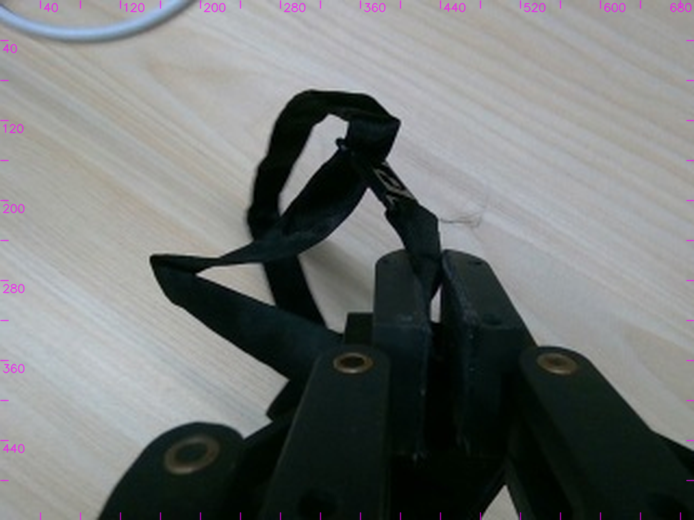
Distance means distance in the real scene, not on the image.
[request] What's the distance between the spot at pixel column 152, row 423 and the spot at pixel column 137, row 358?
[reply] The spot at pixel column 137, row 358 lies at a distance from the spot at pixel column 152, row 423 of about 2.6 centimeters.
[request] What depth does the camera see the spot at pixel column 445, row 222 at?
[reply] Along the camera's viewing axis, the spot at pixel column 445, row 222 is 19.8 centimeters out.
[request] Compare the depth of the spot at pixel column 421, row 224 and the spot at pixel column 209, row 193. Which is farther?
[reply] Given the spot at pixel column 421, row 224 and the spot at pixel column 209, row 193, the farther one from the lens is the spot at pixel column 209, row 193.
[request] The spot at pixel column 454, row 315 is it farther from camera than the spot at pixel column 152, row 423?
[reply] No
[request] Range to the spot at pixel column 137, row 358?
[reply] The estimated depth of the spot at pixel column 137, row 358 from the camera is 19.5 centimeters.
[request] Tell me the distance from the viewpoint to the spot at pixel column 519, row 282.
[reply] The spot at pixel column 519, row 282 lies at roughly 19.0 centimeters from the camera.
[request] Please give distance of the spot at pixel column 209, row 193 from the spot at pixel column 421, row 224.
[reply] A straight line from the spot at pixel column 209, row 193 to the spot at pixel column 421, row 224 would be 11.7 centimeters long.
